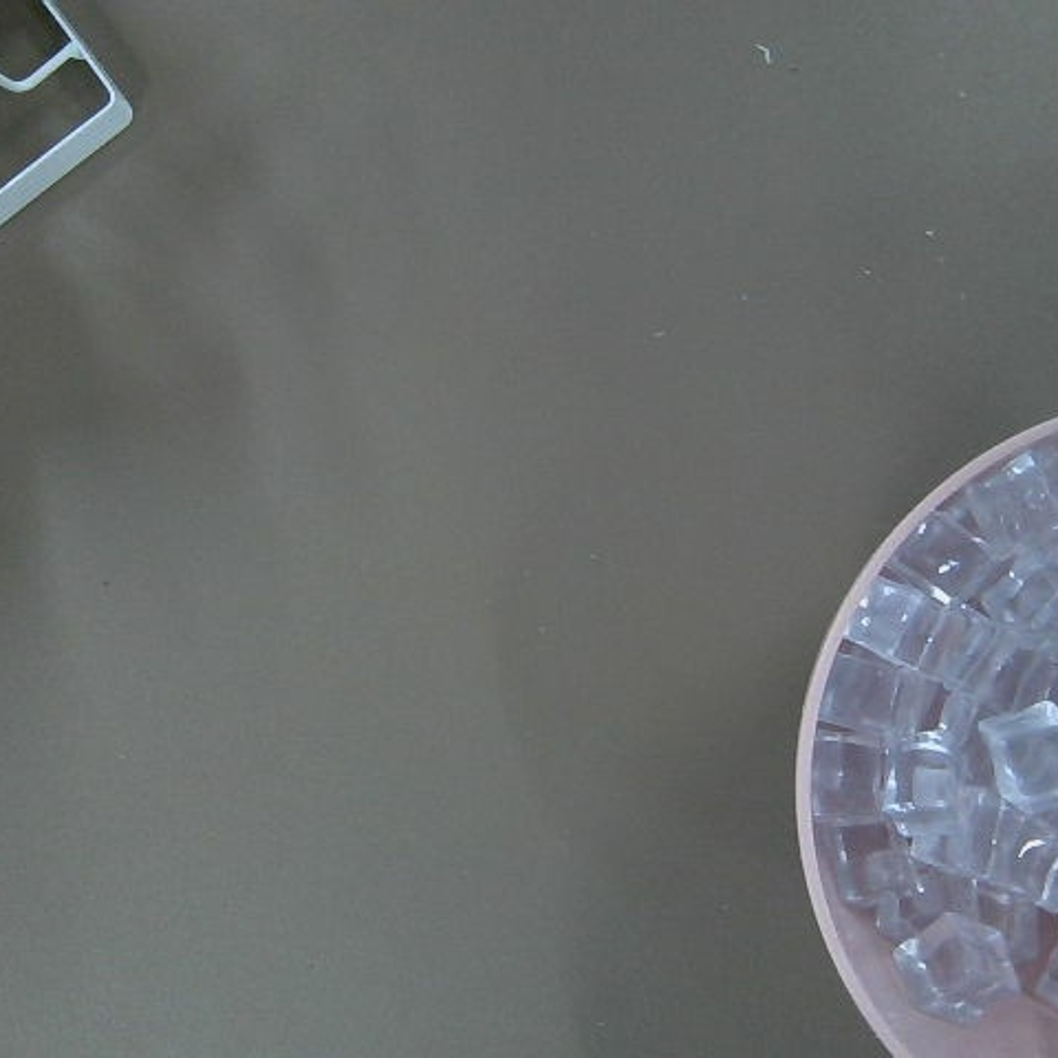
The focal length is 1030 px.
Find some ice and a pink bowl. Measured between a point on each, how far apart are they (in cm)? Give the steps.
Ice: at (955, 968), depth ≈ 28.9 cm
Pink bowl: at (1023, 1026), depth ≈ 29.3 cm
Difference in the image plane ≈ 2.9 cm
Depth difference = 29.3 − 28.9 = 0.4 cm
Total distance = √(difference in the image plane² + depth difference²) = √(2.9² + 0.4²) = 2.9 cm
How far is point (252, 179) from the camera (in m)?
0.364
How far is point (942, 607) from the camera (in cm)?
28.2
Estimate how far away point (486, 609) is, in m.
0.356
